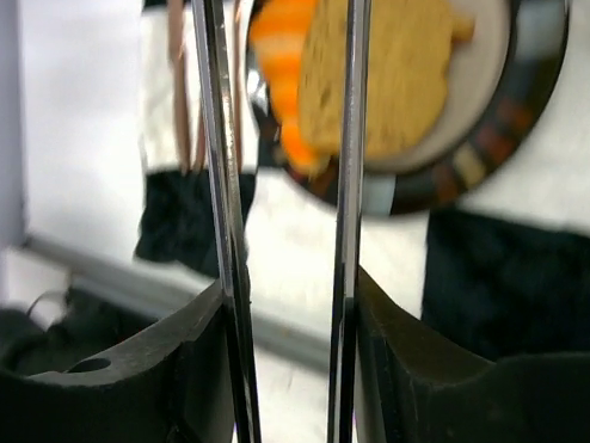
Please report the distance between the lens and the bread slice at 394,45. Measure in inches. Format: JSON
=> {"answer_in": 10.5}
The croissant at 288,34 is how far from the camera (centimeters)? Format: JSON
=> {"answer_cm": 28.6}
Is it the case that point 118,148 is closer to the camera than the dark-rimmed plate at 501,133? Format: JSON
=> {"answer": false}
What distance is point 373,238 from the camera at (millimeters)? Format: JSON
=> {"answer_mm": 327}
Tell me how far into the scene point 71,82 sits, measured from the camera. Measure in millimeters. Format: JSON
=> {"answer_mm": 563}
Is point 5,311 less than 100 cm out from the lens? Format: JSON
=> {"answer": true}
